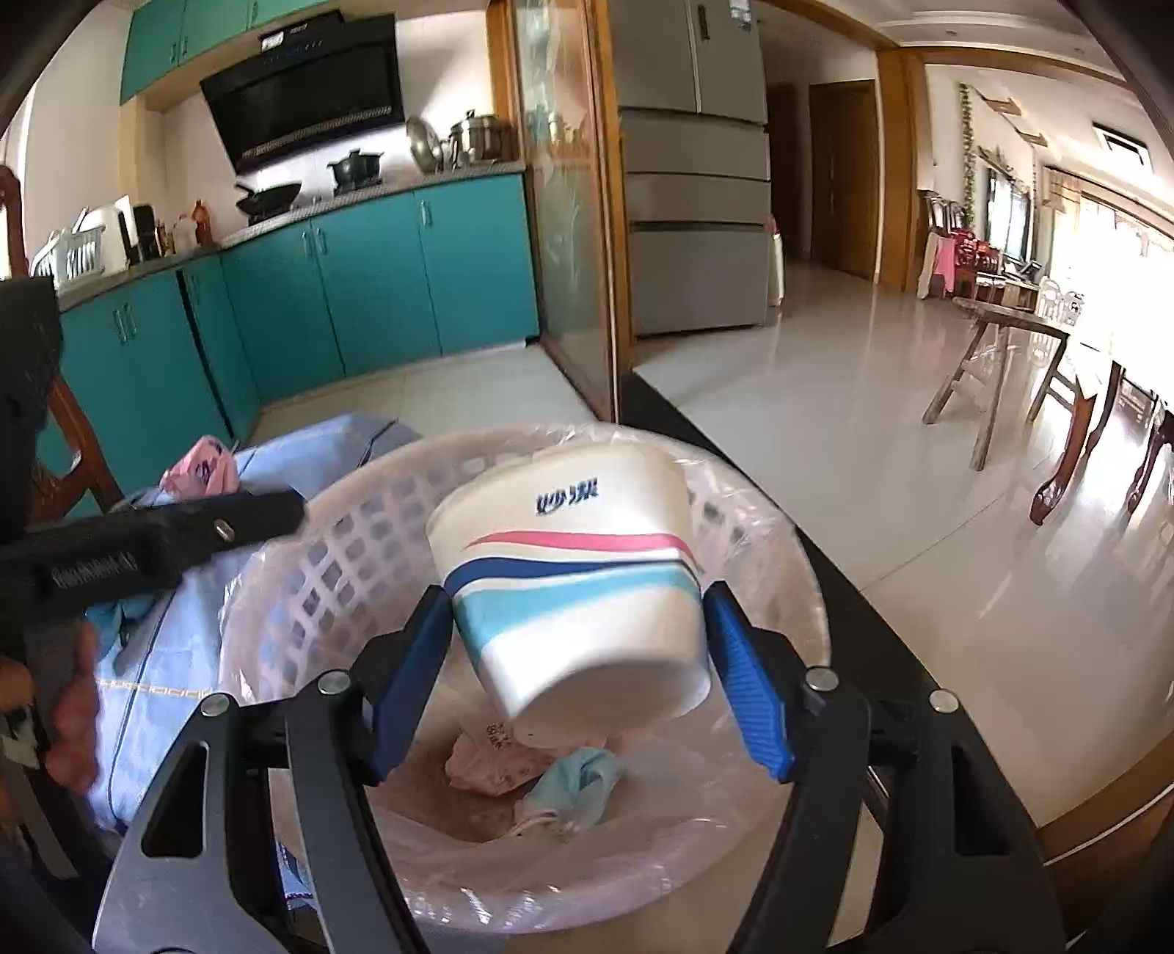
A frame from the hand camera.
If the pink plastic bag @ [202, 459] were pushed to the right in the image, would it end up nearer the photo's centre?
yes
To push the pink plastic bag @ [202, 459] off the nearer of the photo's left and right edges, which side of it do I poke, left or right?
right
